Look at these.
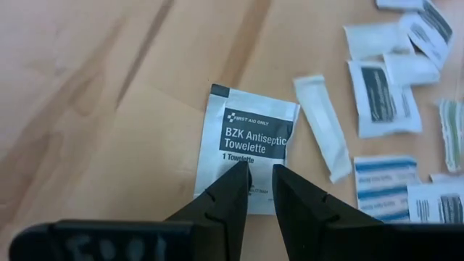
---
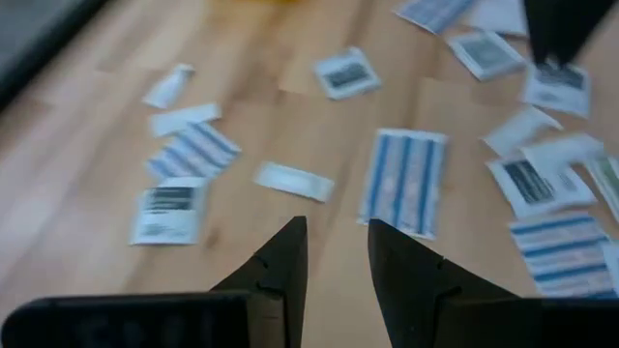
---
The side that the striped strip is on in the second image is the right.
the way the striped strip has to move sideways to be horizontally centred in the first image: left.
